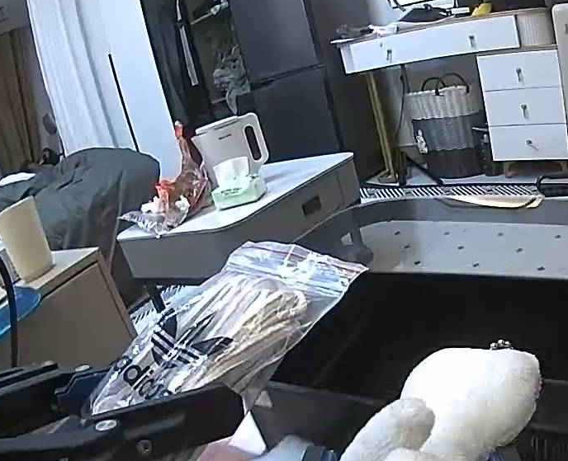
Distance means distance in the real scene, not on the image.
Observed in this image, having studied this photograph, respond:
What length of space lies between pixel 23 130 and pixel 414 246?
16.640ft

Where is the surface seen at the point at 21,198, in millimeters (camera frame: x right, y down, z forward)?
(-1235, -208, 2153)

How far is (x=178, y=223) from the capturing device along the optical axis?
55.61 inches

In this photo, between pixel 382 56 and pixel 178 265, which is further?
pixel 382 56

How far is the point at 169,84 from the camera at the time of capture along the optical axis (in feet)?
10.591

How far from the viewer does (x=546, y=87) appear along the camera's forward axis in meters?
1.808

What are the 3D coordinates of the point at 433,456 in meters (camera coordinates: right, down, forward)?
(0.029, 0.046, 0.093)

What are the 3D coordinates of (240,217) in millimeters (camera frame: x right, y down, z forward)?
(-107, -34, 1247)

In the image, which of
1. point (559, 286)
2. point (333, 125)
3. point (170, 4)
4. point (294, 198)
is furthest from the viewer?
point (170, 4)

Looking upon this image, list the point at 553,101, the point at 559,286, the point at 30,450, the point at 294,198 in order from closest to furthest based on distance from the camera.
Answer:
the point at 30,450 → the point at 559,286 → the point at 294,198 → the point at 553,101

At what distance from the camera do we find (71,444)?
0.413 feet

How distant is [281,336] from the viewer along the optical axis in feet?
0.601

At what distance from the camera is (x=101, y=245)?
6.289 feet

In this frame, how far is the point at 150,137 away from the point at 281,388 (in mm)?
3514

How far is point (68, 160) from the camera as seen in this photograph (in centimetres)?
237.6

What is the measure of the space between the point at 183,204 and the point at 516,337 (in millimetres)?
1305

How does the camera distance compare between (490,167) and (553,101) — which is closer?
(553,101)

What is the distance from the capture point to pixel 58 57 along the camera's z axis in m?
3.388

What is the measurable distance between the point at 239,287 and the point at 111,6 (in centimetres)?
368.8

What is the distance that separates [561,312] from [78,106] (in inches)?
151.59

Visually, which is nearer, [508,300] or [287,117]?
[508,300]

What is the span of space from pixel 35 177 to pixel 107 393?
2.370 metres

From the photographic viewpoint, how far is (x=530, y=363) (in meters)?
0.123
